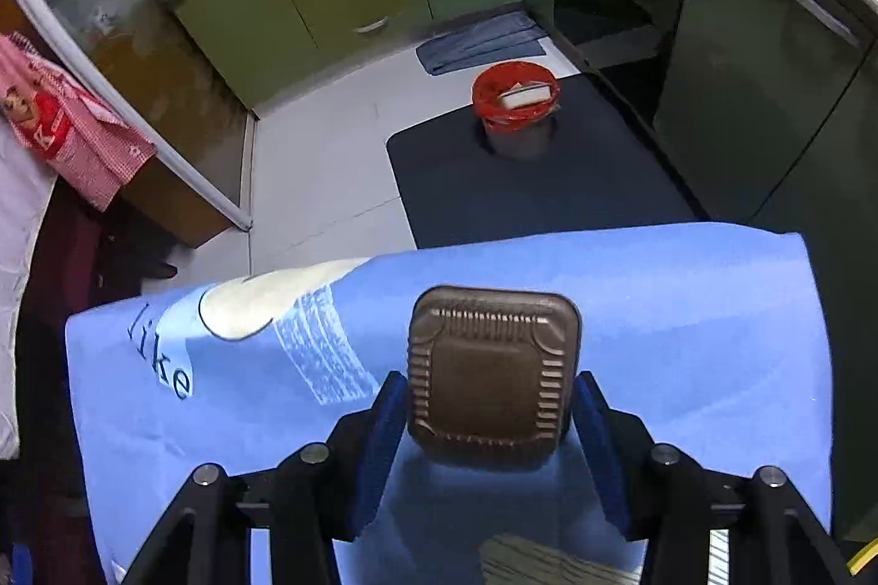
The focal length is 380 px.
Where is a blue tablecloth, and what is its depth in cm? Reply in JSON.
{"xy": [678, 314], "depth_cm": 15.4}
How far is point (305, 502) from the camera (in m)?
0.06
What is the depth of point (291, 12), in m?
1.01
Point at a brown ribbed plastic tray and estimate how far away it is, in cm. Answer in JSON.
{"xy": [493, 370], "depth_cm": 11.2}
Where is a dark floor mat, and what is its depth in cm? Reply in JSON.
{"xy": [524, 177], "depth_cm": 107.5}
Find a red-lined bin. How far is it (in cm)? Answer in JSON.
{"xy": [516, 97], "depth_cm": 95.6}
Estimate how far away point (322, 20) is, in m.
1.11
